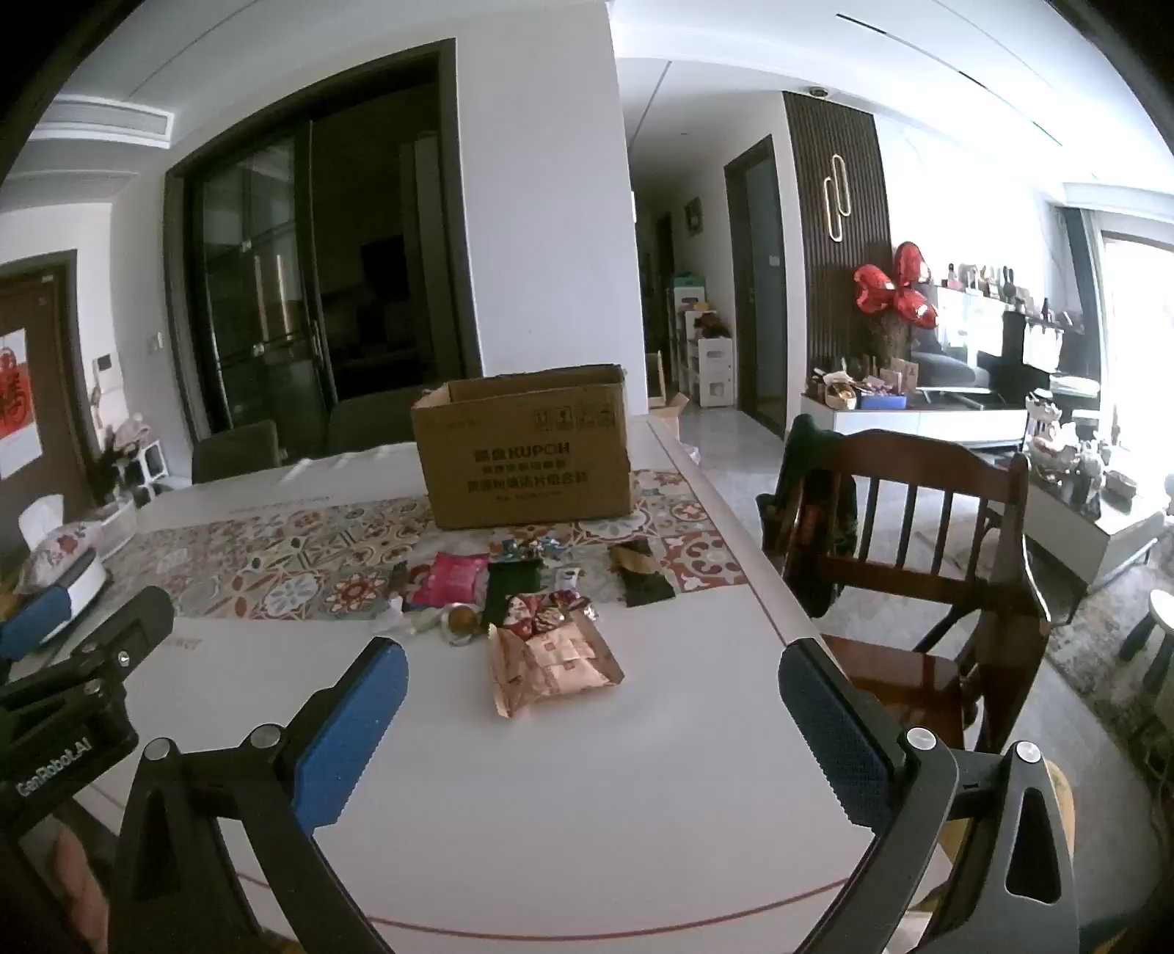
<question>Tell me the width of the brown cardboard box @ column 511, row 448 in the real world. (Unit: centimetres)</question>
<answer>22.6 cm</answer>
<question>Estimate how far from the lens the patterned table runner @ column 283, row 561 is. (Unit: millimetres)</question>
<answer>481 mm</answer>
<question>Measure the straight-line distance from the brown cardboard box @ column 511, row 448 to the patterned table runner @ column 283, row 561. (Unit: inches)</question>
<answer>13.4 in</answer>
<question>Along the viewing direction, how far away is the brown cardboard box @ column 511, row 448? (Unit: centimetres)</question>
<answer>46.9 cm</answer>
